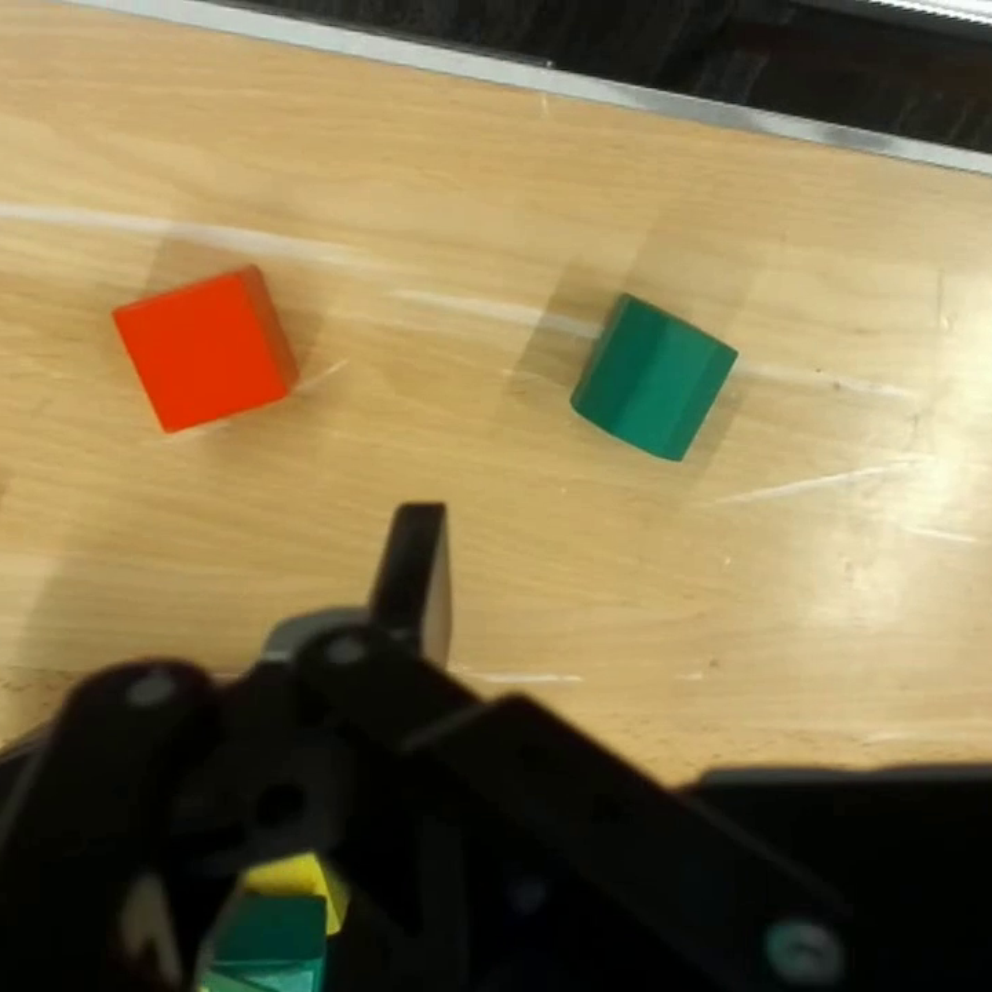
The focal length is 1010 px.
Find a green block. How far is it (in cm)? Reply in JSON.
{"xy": [657, 363], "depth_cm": 29.8}
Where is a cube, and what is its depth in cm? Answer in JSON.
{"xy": [204, 339], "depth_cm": 28.4}
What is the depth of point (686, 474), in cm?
33.8
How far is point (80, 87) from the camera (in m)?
0.293
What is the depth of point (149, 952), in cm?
7.6
